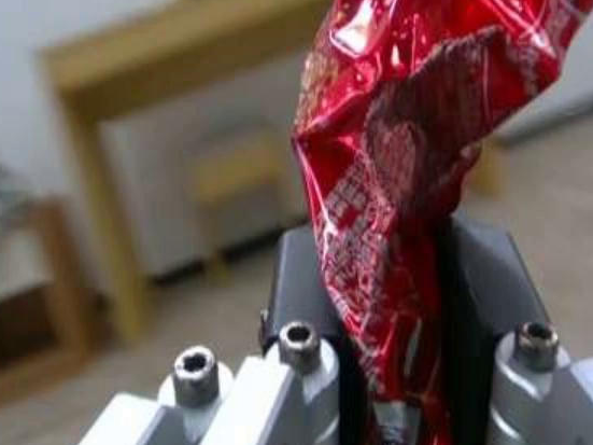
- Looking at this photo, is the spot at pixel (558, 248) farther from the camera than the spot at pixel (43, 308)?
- no
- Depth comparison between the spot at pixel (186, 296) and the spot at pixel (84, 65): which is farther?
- the spot at pixel (186, 296)
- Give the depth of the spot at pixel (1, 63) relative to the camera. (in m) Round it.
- 2.1 metres
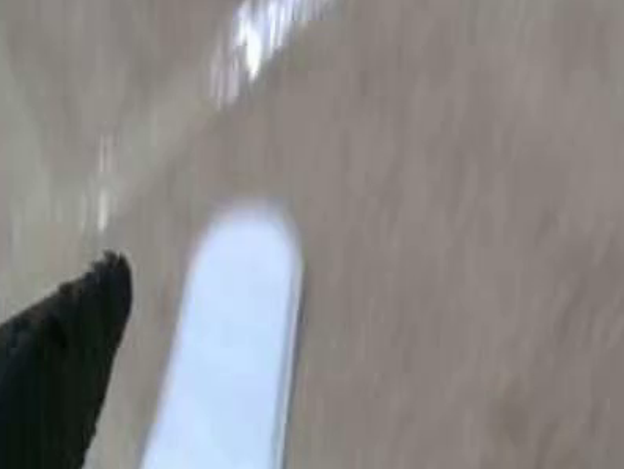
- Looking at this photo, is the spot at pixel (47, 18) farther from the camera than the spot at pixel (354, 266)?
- yes
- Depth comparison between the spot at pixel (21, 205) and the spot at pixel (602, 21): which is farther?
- the spot at pixel (21, 205)
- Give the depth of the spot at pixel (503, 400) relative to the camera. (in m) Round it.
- 0.4 metres
